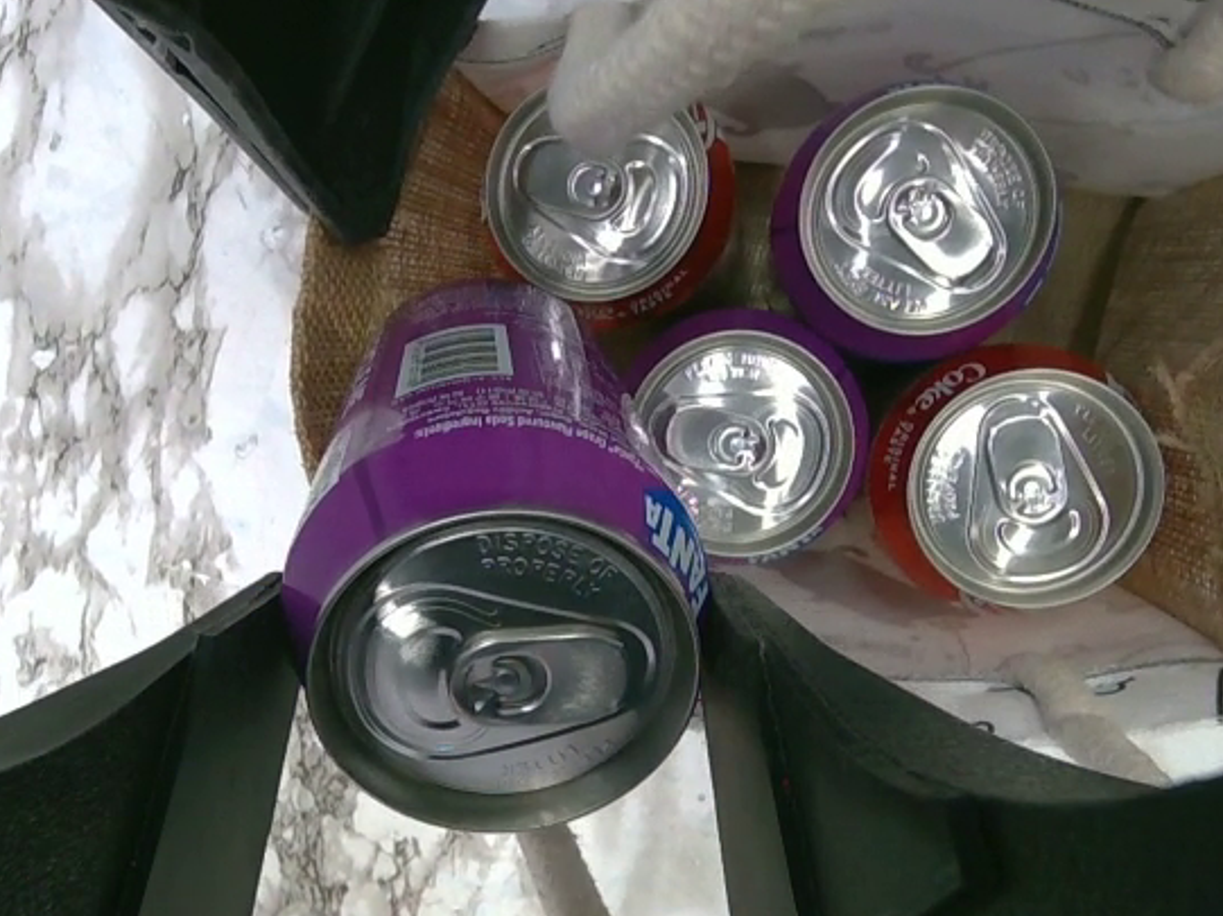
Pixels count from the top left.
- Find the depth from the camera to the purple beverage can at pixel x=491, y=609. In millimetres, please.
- Approx. 115mm
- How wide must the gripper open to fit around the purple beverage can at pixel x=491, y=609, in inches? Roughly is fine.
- Approx. 2in
